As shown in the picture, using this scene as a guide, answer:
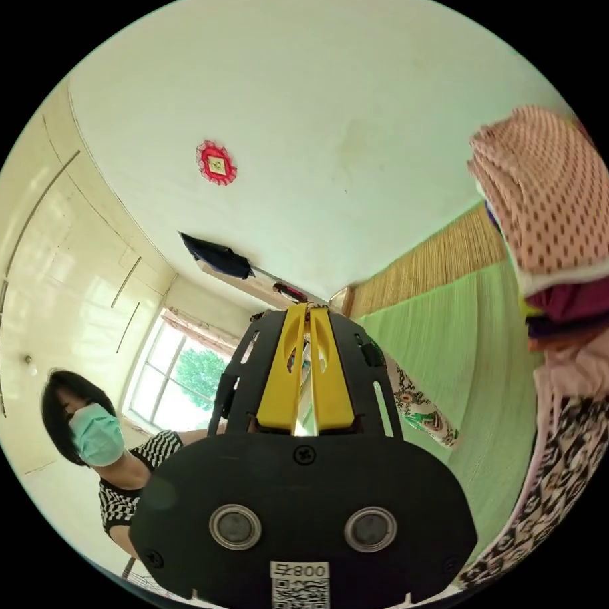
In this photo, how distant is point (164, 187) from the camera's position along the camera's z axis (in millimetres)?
991

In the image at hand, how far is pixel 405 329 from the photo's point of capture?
2.161ft

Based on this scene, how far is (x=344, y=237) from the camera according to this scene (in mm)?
955

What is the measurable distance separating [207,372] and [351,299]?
3.170 metres

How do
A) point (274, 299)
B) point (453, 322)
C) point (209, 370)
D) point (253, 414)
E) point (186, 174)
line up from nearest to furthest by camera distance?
point (253, 414), point (453, 322), point (186, 174), point (274, 299), point (209, 370)

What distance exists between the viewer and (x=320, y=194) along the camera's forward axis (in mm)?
773

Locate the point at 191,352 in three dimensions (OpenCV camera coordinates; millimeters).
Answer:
(-2183, 895, 3172)

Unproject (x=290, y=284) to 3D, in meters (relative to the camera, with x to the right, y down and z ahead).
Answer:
(-0.136, -0.191, 1.758)

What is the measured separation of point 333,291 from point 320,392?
150.8 centimetres

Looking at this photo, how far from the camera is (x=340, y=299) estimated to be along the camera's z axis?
1359 mm

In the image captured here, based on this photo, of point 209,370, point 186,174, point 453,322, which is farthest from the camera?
point 209,370

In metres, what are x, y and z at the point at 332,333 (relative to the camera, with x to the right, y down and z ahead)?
(0.014, 0.015, 0.095)

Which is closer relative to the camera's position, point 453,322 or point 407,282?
point 453,322

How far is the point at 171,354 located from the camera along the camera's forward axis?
3.085 metres

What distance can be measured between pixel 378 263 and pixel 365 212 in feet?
1.159

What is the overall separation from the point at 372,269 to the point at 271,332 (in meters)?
1.116

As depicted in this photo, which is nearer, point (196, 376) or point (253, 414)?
point (253, 414)

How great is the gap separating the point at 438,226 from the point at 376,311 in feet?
1.678

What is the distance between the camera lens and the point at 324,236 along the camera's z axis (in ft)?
3.316

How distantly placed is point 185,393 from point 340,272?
3.679 metres

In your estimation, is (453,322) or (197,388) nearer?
(453,322)

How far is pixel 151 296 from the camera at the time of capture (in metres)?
2.707

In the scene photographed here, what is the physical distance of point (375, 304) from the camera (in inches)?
38.06
